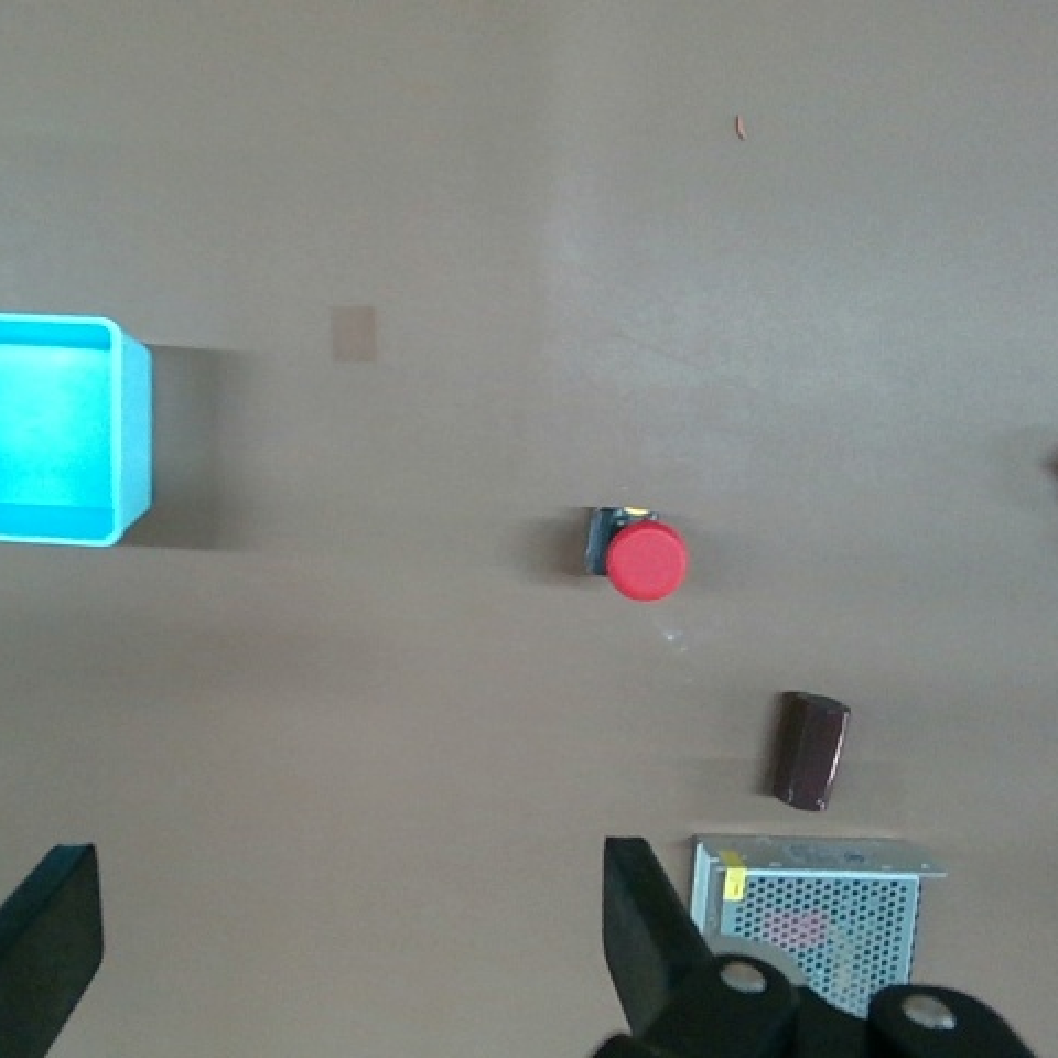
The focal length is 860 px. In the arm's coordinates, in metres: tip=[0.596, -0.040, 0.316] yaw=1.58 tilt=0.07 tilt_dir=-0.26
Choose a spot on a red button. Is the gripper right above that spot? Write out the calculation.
Red button: pixel (646, 560)
Spot straight below the gripper: (403, 559)
Offset right in the picture ≈ 0.116 m
Offset up in the picture ≈ 0.012 m
Picture right, in the arm's axes = (cos(yaw), sin(yaw)) = (cos(1.58), sin(1.58)) = (-0.009, 1.000)
Picture up, in the arm's axes = (-sin(yaw), cos(yaw)) = (-1.000, -0.009)
Move = offset right × picture right + offset up × picture up = 0.116 × (-0.009, 1.000) + 0.012 × (-1.000, -0.009) = (-0.013, 0.116) m
Target = tip + move = (0.596, -0.040) + (-0.013, 0.116) = (0.583, 0.076) m
Length of the move = √((-0.013)² + 0.116²) = 0.117 m
Lined up (within 0.02 m)? 0.117 ≥ 0.02, so no
